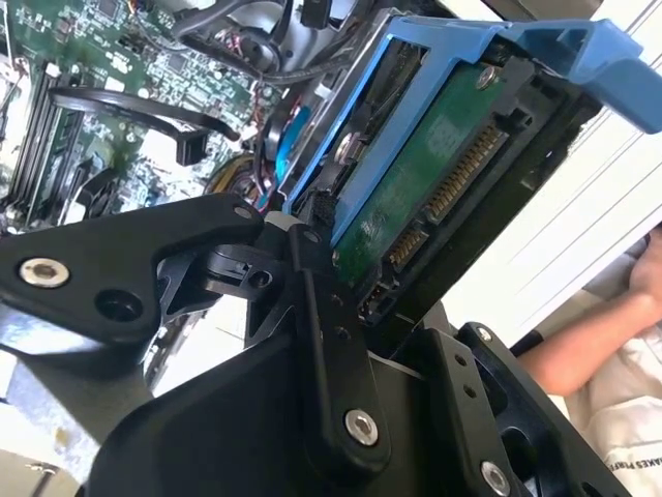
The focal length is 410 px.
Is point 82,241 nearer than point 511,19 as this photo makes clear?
Yes

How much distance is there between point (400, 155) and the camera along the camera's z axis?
0.120 metres

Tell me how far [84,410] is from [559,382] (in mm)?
627

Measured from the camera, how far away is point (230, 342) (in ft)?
0.926

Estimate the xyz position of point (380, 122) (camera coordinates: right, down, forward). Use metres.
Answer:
(0.018, -0.044, 0.143)

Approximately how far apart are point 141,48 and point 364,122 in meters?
0.252

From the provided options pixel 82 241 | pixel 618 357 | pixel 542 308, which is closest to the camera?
pixel 82 241

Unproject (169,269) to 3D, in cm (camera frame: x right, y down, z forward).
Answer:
(-3.6, 0.5, 9.1)

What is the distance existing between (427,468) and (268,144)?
223mm

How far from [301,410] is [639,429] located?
0.640 meters

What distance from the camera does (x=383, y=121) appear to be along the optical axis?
0.142 m

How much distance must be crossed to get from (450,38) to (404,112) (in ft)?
0.076

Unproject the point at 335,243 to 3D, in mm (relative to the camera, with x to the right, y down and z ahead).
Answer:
(2, -1, 133)

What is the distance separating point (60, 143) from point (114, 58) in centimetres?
8.4

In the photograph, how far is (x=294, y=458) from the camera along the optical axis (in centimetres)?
6.2

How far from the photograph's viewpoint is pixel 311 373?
0.071 m

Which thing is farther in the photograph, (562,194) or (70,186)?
(562,194)

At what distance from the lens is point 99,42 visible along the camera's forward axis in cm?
31.7

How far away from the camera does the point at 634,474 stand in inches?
19.34

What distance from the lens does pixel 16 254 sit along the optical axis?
0.206ft

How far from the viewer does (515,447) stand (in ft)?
0.313

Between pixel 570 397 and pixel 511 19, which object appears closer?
pixel 511 19

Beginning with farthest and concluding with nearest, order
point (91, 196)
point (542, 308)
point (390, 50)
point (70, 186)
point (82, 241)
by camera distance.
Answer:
point (542, 308), point (70, 186), point (91, 196), point (390, 50), point (82, 241)
